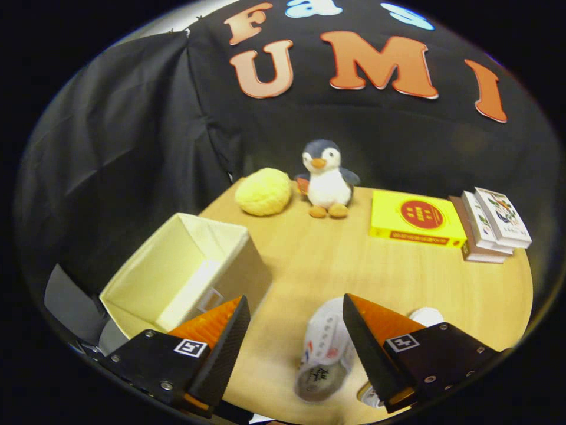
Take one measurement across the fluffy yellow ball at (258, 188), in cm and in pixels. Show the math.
True span ≈ 14.0 cm
Opposite edges: (243, 181), (287, 203)
Span in the image = √((287 - 243)² + (203 - 181)²) = 49 px
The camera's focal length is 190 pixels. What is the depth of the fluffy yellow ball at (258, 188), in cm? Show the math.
Distance = focal length · true span / span in the image = 190 · 14.0 / 49 = 54.3 cm
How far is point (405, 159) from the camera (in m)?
0.571
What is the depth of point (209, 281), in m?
0.219
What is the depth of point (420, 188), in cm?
60.8
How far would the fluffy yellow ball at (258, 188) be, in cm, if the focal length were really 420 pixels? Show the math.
Distance = focal length · true span / span in the image = 420 · 14.0 / 49 = 120.0 cm
